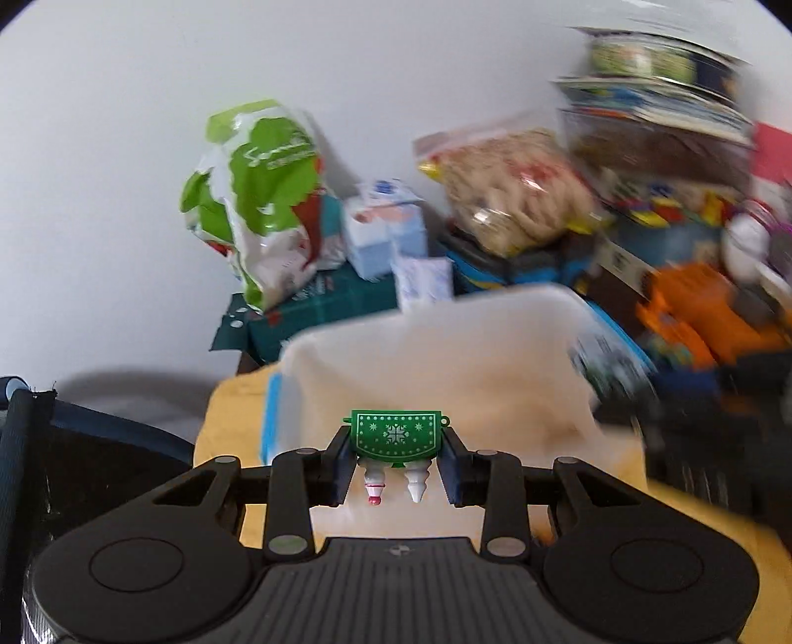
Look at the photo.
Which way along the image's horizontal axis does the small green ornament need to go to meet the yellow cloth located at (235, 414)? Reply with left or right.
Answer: Left.
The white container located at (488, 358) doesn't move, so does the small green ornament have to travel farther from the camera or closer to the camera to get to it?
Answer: Farther.
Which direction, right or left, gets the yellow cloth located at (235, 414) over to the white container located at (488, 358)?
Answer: Right.
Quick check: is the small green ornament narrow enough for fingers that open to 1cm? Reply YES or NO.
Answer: NO.
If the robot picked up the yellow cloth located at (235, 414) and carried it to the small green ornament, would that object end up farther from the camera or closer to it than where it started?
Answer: Closer.
